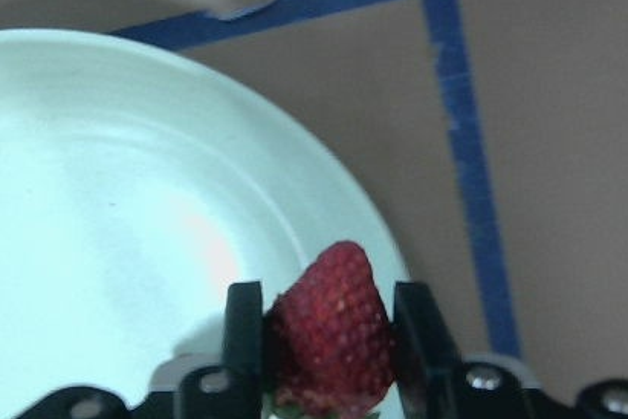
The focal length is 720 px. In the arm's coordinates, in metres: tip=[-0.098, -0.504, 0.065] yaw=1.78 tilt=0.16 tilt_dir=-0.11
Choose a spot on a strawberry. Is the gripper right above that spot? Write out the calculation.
Strawberry: at (326, 329)
Where the gripper would land: (331, 325)
Gap right in the image ≈ -0.001 m
Gap up in the image ≈ 0.004 m
Image right, in the arm's axes = (cos(yaw), sin(yaw)) = (cos(1.78), sin(1.78)) = (-0.208, 0.978)
Image up, in the arm's axes = (-sin(yaw), cos(yaw)) = (-0.978, -0.208)
Move = gap right × image right + gap up × image up = -0.001 × (-0.208, 0.978) + 0.004 × (-0.978, -0.208) = (-0.004, -0.002) m
New position = tip + move = (-0.098, -0.504) + (-0.004, -0.002) = (-0.102, -0.506) m
Distance to move = √((-0.004)² + (-0.002)²) = 0.004 m
Lined up (within 0.02 m)? 0.004 < 0.02, so yes
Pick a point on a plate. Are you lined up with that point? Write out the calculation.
Plate: at (25, 214)
Where the gripper would land: (331, 325)
Gap right in the image ≈ -0.096 m
Gap up in the image ≈ -0.002 m
Image right, in the arm's axes = (cos(yaw), sin(yaw)) = (cos(1.78), sin(1.78)) = (-0.208, 0.978)
Image up, in the arm's axes = (-sin(yaw), cos(yaw)) = (-0.978, -0.208)
Move = gap right × image right + gap up × image up = -0.096 × (-0.208, 0.978) + (-0.002) × (-0.978, -0.208) = (0.022, -0.093) m
New position = tip + move = (-0.098, -0.504) + (0.022, -0.093) = (-0.076, -0.597) m
Distance to move = √(0.022² + (-0.093)²) = 0.096 m
Lined up (within 0.02 m)? 0.096 ≥ 0.02, so no
